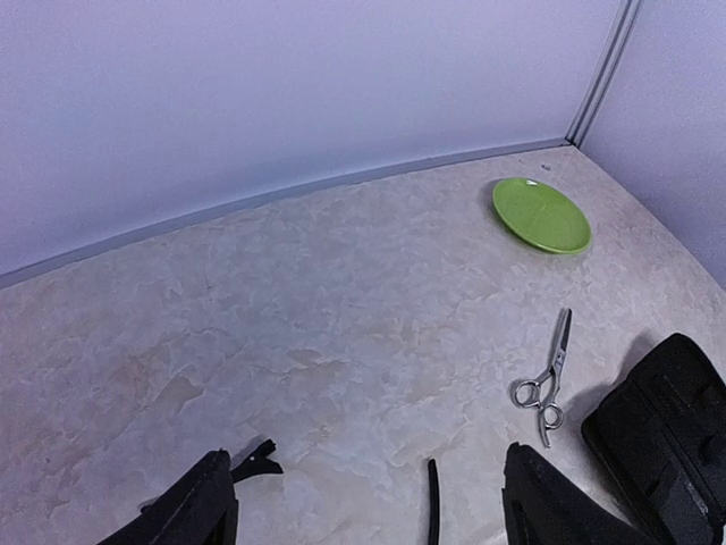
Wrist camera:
The distance from the camera to the surface at <68, 387> comes out to 0.273 m.
The surface at <110, 196> lies at roughly 0.366 m from the camera.
The surface at <205, 142> lies at a distance from the surface at <447, 436> of about 0.369 m.
Measured from the camera, the closer of the surface at <447, 436> and the surface at <172, 472> is the surface at <172, 472>.
